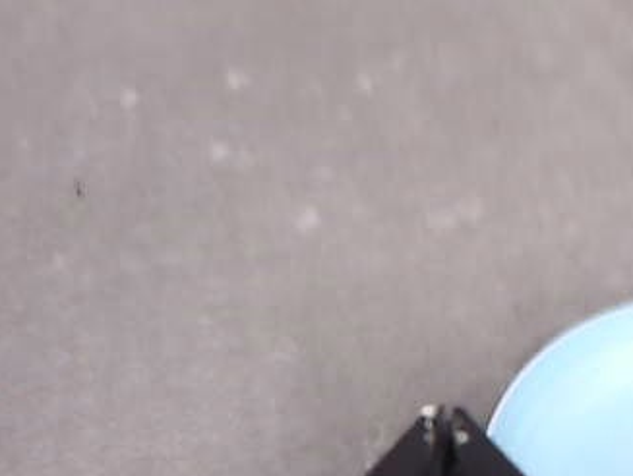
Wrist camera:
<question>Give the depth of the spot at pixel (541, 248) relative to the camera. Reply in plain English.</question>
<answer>The spot at pixel (541, 248) appears at a camera distance of 16.9 inches.</answer>
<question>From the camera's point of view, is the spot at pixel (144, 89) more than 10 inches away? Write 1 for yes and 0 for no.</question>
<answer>1</answer>
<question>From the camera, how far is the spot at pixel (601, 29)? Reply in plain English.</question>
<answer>The camera sees the spot at pixel (601, 29) at a depth of 22.4 inches.</answer>
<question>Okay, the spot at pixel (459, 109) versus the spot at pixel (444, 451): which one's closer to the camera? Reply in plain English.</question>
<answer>The nearer to the camera, of the spot at pixel (459, 109) and the spot at pixel (444, 451), is the spot at pixel (444, 451).</answer>
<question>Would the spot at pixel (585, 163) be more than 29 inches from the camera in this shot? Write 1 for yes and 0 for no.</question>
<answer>0</answer>
